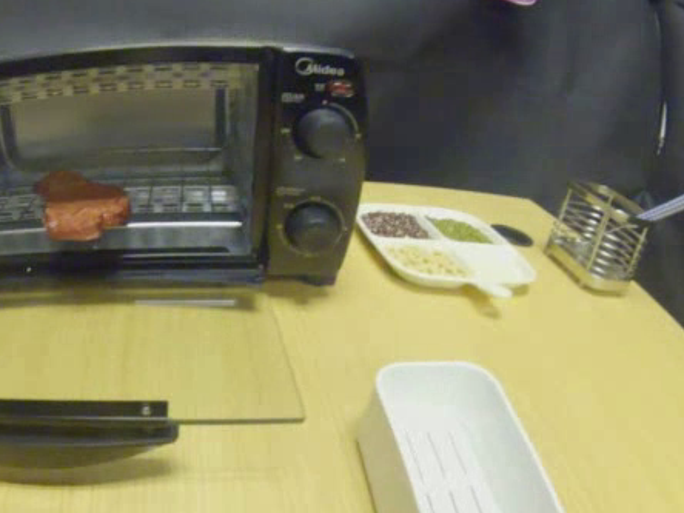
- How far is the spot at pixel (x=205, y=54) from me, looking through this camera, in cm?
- Relative to the camera, the spot at pixel (x=205, y=54) sits at a depth of 26.8 centimeters.
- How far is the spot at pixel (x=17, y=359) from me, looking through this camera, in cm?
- Relative to the camera, the spot at pixel (x=17, y=359) sits at a depth of 24.8 centimeters.
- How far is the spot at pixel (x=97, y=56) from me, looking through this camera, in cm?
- Relative to the camera, the spot at pixel (x=97, y=56) sits at a depth of 24.8 centimeters.
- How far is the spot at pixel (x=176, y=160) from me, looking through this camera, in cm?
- Relative to the camera, the spot at pixel (x=176, y=160) sits at a depth of 50.0 centimeters.
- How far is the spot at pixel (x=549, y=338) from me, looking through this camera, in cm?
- Relative to the camera, the spot at pixel (x=549, y=338) sits at a depth of 38.0 centimeters.
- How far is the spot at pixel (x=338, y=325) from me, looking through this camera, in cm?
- Relative to the camera, the spot at pixel (x=338, y=325) sits at a depth of 33.9 centimeters.
